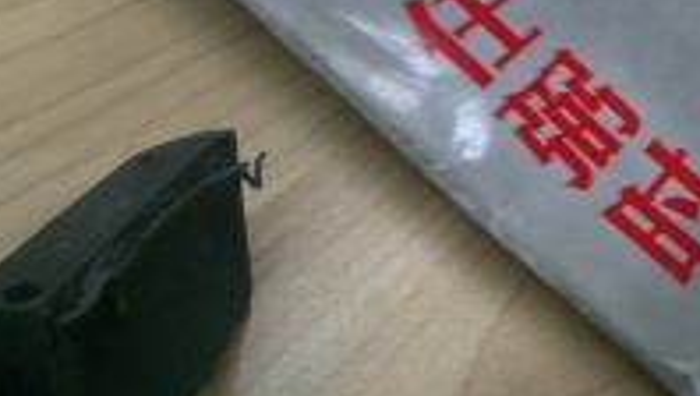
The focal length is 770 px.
Now determine: the spot at column 150, row 327 or the spot at column 362, row 284, which is farther from the camera? Format: JSON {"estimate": "spot at column 362, row 284"}
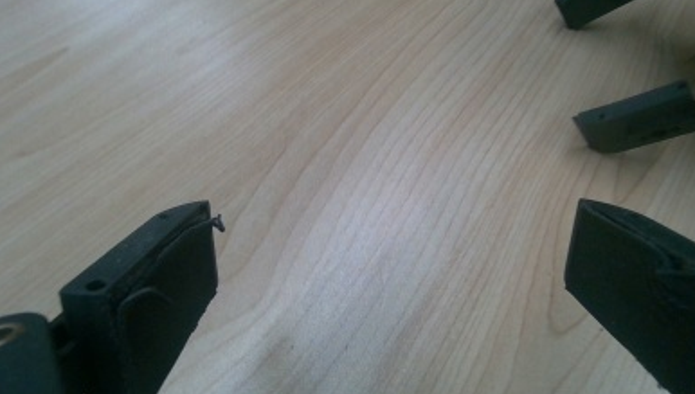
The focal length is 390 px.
Now determine: the spot at column 222, row 306 or the spot at column 647, row 9, which is farther from the camera? Format: JSON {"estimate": "spot at column 647, row 9"}
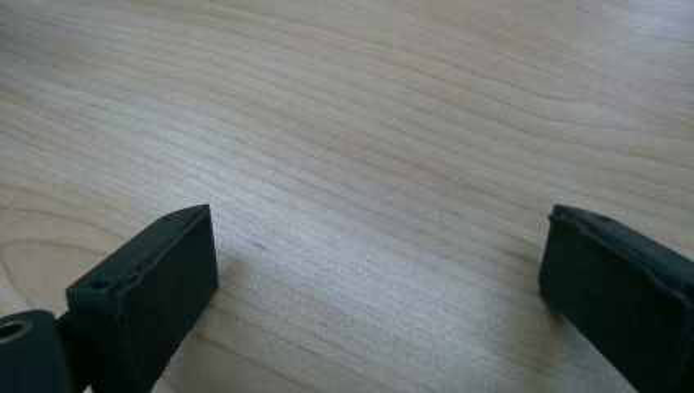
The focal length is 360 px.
Now determine: the spot at column 342, row 323 or the spot at column 331, row 58, which is farther from the camera? Format: JSON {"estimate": "spot at column 331, row 58"}
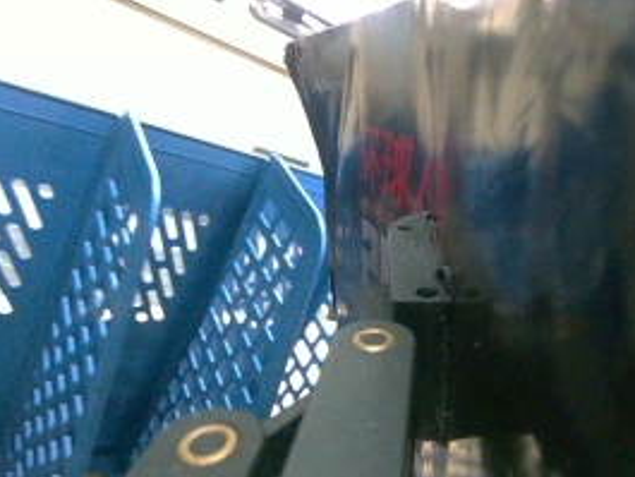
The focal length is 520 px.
Now determine: the spot at column 329, row 5 or the spot at column 185, row 456, which is farther from the camera? Format: JSON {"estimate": "spot at column 329, row 5"}
